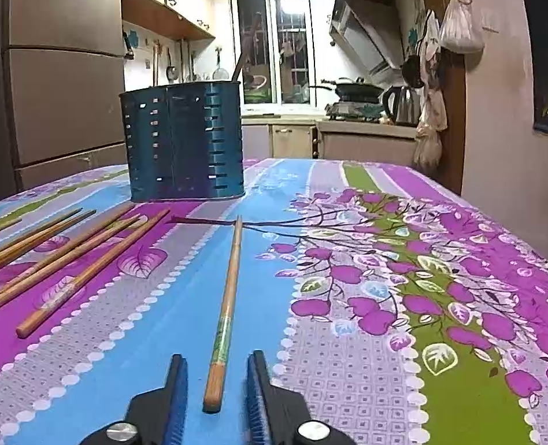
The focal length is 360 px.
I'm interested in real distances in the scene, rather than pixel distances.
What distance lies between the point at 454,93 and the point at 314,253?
4.358ft

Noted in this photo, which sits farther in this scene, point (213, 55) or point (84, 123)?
point (213, 55)

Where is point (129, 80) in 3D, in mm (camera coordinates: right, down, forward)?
(-1024, -1098, 2355)

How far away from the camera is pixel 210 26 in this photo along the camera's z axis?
117.63 inches

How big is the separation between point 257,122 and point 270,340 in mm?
3031

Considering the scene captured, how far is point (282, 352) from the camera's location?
0.463ft

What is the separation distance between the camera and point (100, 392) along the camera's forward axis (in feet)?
0.363

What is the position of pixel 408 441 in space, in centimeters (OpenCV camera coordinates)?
(4.7, 6.7, 9.3)

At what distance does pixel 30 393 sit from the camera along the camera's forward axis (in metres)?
0.103

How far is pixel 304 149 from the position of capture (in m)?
2.996

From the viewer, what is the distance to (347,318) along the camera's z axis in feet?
0.546

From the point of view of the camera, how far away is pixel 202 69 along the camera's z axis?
3.310 metres

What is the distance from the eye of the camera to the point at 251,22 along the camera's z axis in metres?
3.237

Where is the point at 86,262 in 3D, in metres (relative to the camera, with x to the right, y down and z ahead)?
(-0.138, 0.027, 0.236)

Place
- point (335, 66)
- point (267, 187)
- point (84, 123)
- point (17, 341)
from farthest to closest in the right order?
point (335, 66) → point (84, 123) → point (267, 187) → point (17, 341)

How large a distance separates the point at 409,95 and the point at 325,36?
6.542 ft

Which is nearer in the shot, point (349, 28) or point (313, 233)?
point (313, 233)

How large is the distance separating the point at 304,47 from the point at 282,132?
3.582 feet

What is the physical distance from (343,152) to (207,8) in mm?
2326

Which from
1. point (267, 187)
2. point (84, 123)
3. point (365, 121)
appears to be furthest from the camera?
point (365, 121)

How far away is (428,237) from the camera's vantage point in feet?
0.929

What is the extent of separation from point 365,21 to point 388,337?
7.404 feet
